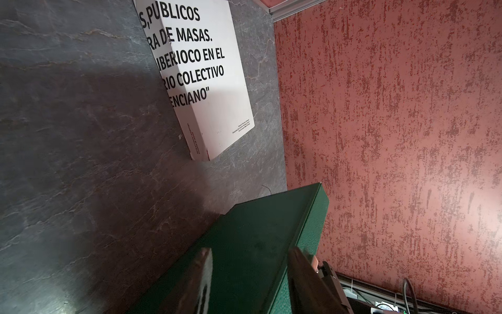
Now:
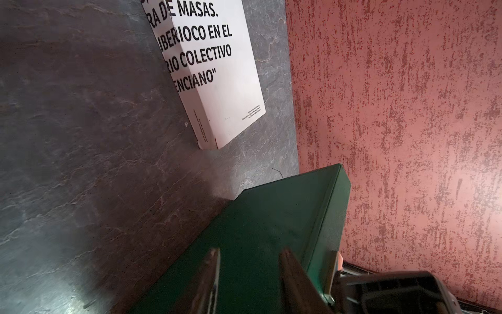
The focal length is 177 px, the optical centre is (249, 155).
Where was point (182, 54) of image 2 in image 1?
[179, 74]
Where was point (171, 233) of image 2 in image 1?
[163, 241]
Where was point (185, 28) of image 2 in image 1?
[182, 52]
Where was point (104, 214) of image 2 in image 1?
[100, 222]
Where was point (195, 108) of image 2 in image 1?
[189, 122]
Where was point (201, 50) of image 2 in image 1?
[197, 71]
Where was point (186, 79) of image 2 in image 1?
[181, 96]
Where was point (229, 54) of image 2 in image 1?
[221, 74]
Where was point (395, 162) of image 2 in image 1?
[374, 174]
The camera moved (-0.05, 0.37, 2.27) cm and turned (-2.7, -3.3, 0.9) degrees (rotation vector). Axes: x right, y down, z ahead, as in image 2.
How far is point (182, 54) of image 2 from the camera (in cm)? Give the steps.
In image 1: (179, 74)
Lens distortion: small, but non-square pixels can throw off triangulation
Estimated depth ≈ 21.6 cm
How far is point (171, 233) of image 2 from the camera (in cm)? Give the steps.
In image 1: (163, 241)
Lens distortion: small, but non-square pixels can throw off triangulation
Estimated depth ≈ 25.2 cm
